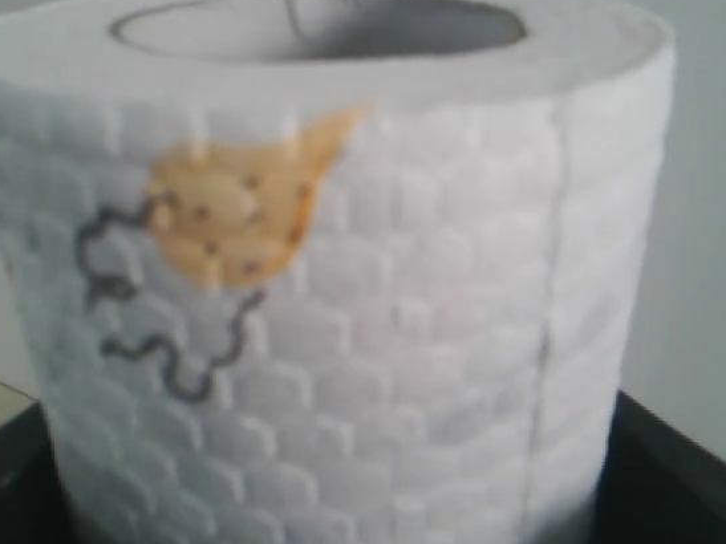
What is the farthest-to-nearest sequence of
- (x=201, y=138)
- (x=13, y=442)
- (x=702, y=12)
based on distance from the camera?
(x=702, y=12)
(x=13, y=442)
(x=201, y=138)

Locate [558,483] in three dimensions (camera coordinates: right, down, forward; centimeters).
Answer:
(2.1, 2.3, 7.5)

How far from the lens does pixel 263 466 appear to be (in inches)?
2.48

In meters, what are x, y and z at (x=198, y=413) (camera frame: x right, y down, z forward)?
(-0.015, 0.013, 0.062)

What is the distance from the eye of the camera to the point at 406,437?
63mm

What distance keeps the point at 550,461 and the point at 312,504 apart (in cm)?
2.6

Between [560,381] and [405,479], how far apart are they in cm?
1.8

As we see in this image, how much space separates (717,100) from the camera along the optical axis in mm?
295

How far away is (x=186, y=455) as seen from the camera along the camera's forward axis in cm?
6.4

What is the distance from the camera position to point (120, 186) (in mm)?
53

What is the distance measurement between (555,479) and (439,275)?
31 mm

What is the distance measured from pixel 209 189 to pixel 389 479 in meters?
0.03

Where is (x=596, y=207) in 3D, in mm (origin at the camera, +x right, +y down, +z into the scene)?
(21, -6, 60)

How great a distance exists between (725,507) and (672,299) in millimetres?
299

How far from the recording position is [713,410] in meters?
0.36

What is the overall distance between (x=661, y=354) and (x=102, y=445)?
1.144 ft

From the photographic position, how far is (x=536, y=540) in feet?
0.25

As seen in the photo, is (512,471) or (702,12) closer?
(512,471)

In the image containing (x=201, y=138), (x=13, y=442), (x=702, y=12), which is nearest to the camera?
(x=201, y=138)

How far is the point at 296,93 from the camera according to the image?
0.05 metres

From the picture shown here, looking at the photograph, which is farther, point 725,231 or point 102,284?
point 725,231

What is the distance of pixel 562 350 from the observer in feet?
0.22

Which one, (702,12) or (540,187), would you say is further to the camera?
(702,12)
